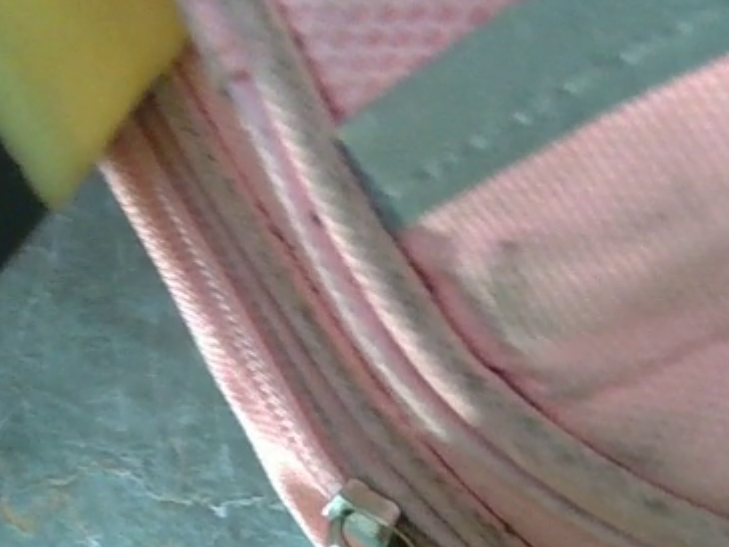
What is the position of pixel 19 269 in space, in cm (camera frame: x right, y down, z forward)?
(-8.9, -0.1, 20.4)

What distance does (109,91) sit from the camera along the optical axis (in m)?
0.09

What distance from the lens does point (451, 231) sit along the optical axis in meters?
0.10

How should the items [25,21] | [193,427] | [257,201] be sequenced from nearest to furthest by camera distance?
[25,21], [257,201], [193,427]

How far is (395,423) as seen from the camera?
0.343 feet

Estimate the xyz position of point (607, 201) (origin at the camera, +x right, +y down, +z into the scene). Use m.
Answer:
(0.029, -0.008, 0.092)

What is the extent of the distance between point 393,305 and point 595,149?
0.03 meters

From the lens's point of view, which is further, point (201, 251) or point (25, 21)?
point (201, 251)

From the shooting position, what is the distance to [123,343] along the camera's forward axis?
0.624 feet

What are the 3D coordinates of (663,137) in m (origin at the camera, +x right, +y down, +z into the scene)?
(0.035, -0.016, 0.090)

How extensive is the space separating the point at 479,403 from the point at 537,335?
0.01m

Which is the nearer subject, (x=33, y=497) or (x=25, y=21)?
(x=25, y=21)

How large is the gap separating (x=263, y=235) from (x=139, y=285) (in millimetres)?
90

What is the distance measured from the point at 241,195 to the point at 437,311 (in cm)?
3.2

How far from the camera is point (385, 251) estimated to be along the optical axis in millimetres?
98

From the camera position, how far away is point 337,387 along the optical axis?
0.353ft

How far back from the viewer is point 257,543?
175mm

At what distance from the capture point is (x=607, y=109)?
9.0 cm

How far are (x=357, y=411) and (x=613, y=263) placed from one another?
1.55 inches

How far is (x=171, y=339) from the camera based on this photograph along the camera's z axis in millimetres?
184

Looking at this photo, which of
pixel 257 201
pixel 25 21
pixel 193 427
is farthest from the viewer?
pixel 193 427

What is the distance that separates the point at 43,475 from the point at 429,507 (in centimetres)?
13.6
